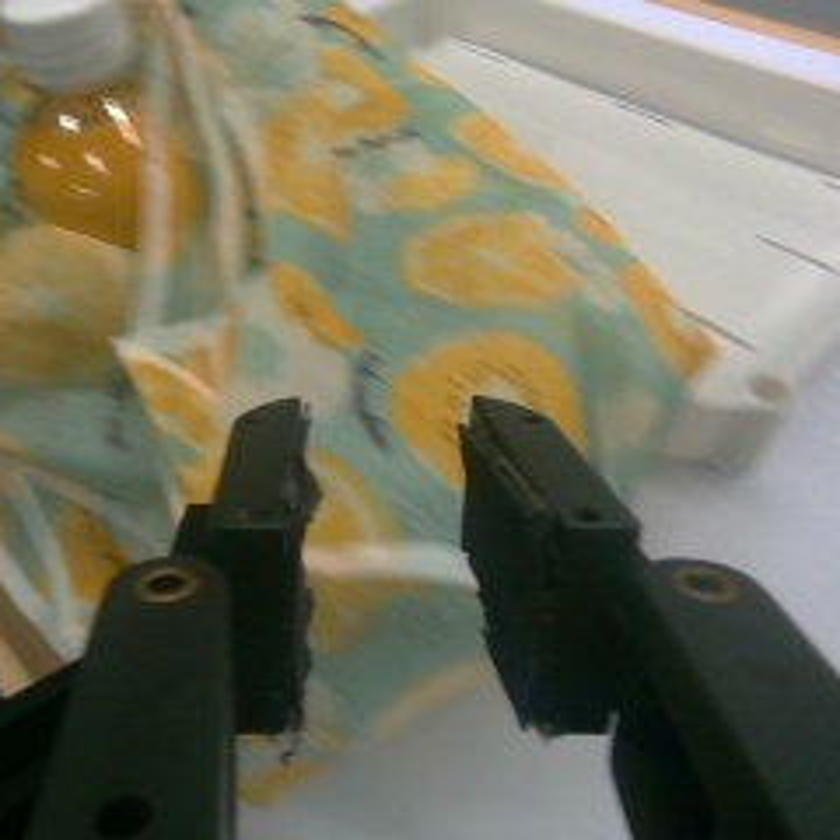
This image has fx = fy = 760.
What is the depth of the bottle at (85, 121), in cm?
19.8
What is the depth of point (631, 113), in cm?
41.4
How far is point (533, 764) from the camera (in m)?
0.21
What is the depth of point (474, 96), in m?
0.45
